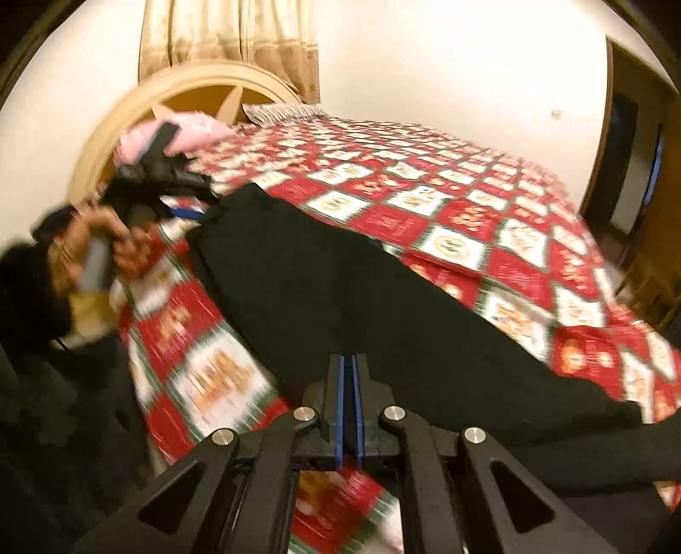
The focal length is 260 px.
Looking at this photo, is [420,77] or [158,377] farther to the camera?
[420,77]

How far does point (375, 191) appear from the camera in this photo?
15.88 inches

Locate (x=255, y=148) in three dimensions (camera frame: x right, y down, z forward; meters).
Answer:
(-0.282, -0.465, 0.715)

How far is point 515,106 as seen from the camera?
1.27 metres

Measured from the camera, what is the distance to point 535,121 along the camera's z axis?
123.9cm

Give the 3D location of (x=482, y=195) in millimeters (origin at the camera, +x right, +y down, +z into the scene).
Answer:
(257, -178, 407)

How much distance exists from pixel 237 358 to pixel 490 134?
222.7 centimetres

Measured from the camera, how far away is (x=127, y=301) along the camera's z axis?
0.23 m

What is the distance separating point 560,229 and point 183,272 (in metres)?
0.58

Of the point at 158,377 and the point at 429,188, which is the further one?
the point at 429,188

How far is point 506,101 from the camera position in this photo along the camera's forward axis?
1281 millimetres

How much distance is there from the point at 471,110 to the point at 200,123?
186.9 centimetres

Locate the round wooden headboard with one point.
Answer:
(170, 98)

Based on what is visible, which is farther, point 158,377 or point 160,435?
point 158,377

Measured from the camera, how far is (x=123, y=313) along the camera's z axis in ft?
0.73

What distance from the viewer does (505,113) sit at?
1.35 metres

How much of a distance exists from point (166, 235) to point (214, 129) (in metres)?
0.90

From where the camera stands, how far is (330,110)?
153.2 cm
